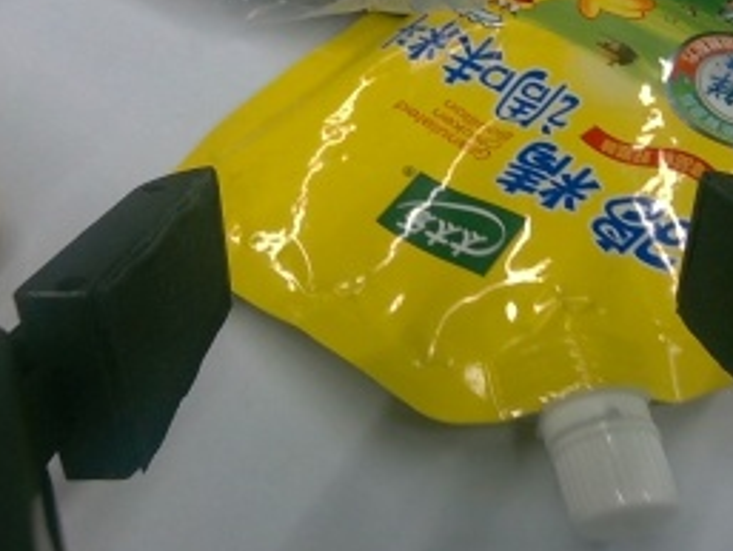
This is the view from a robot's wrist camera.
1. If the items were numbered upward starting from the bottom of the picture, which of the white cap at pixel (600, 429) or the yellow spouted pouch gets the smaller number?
The white cap
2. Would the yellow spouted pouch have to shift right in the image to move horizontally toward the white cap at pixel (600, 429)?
Yes
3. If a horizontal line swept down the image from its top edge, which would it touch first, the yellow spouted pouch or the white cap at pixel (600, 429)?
The yellow spouted pouch
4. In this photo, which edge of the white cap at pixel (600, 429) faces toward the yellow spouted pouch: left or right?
Left
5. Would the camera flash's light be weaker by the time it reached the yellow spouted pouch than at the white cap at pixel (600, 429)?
Yes
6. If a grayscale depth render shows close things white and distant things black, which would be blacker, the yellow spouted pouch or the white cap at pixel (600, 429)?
The yellow spouted pouch
